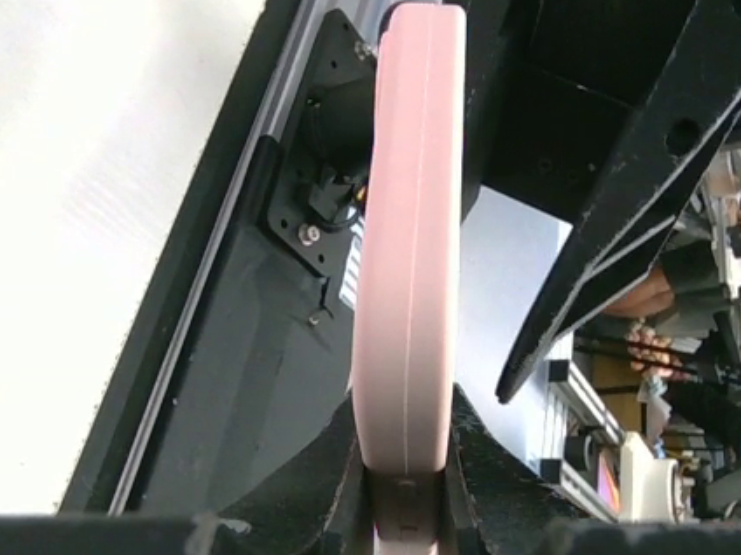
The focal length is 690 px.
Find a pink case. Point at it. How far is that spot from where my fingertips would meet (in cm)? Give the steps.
Where the fingertips would meet: at (407, 395), depth ≈ 14.9 cm
Pink case: at (404, 332), depth ≈ 8.4 cm
Ahead = object depth - fingertip depth = 8.4 - 14.9 = -6.5 cm
Right of the fingertips ≈ 0.0 cm
Down from the fingertips ≈ -1.5 cm
Distance = √(ahead² + right² + down²) = √((-6.5)² + 0.0² + (-1.5)²) = 6.7 cm
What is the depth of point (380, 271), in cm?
8.5
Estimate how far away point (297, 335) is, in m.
0.43
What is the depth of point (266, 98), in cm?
43.5
